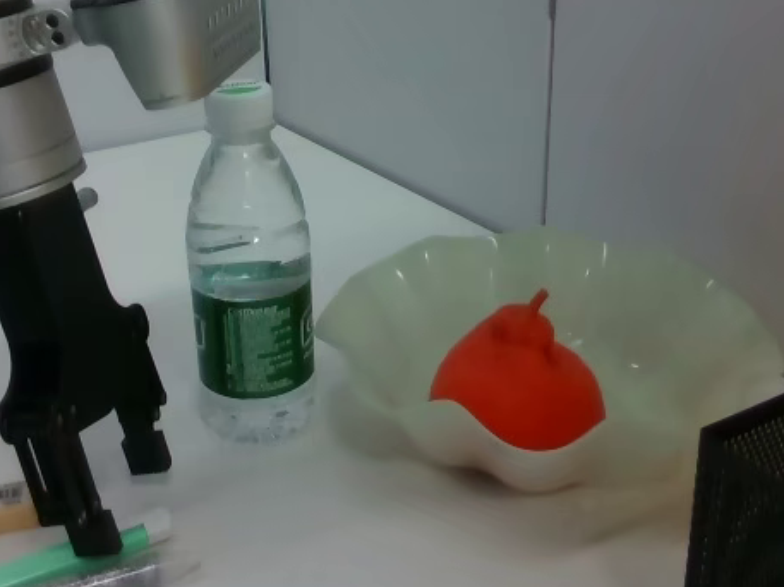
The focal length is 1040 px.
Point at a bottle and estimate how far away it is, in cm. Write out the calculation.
Position in the image: (249, 285)
Endpoints: (238, 82), (259, 442)
Apparent size = sqrt((259 - 238)^2 + (442 - 82)^2) = 361 px
Actual size ≈ 17.9 cm
Depth = focal length * actual size / apparent size = 1040 * 17.9 / 361 = 51.6 cm
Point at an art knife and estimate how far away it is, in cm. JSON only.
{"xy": [14, 575], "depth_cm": 42.7}
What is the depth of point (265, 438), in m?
0.518
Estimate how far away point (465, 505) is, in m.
0.476
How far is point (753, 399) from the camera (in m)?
0.477
